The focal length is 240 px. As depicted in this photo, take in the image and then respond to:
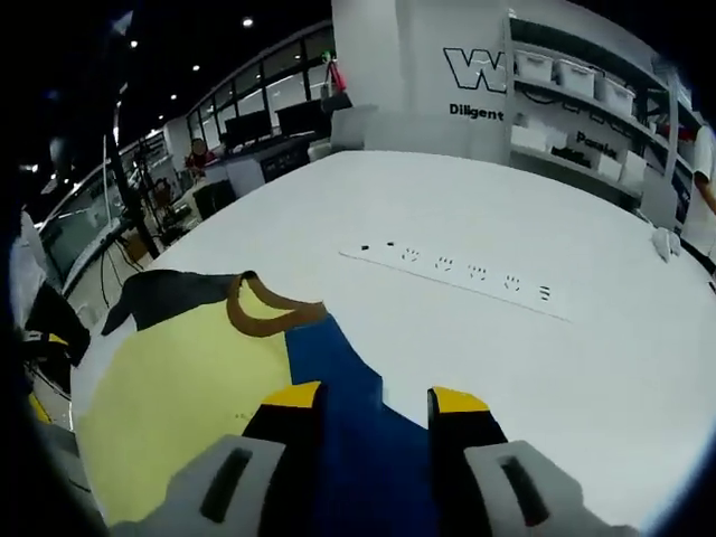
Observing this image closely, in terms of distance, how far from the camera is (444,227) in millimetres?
332

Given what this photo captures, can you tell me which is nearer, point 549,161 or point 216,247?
point 216,247

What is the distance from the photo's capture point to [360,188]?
0.486m

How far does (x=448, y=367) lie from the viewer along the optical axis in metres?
0.174

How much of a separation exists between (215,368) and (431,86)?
2.563 m

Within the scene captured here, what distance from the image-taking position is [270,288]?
0.267 meters

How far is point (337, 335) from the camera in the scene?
20.2cm

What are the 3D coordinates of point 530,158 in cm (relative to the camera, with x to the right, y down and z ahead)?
(139.4, -106.1, 149.6)

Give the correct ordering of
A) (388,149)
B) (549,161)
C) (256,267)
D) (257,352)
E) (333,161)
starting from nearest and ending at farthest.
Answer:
(257,352) → (256,267) → (333,161) → (388,149) → (549,161)

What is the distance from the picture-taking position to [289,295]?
25.4 cm

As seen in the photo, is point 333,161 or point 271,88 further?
point 271,88

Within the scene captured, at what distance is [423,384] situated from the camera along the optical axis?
0.545 feet

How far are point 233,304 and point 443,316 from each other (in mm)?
231

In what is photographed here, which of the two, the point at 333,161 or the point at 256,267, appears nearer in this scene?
the point at 256,267

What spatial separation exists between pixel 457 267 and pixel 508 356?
12.2 cm

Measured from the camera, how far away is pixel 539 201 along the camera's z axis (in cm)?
40.0

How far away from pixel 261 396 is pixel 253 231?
326mm

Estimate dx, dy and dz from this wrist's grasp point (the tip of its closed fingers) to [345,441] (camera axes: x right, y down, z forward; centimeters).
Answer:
(-2.8, 5.4, 0.5)

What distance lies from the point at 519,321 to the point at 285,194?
21.55 inches

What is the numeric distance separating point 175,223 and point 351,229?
13.089 feet

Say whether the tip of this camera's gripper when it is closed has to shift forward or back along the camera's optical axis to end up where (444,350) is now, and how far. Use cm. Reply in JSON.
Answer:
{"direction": "forward", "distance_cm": 5.8}

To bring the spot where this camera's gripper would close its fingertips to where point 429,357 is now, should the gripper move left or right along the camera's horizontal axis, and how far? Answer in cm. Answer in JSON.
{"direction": "right", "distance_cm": 3.7}

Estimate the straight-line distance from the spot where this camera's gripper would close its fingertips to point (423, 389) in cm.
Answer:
5.3

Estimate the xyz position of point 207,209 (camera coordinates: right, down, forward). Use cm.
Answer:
(-168.7, -73.2, 194.2)

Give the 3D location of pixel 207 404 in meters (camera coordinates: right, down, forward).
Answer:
(-0.145, 0.111, 0.151)

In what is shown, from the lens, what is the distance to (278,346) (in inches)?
7.75

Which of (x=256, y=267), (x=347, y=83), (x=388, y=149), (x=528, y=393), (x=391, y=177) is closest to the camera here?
(x=528, y=393)
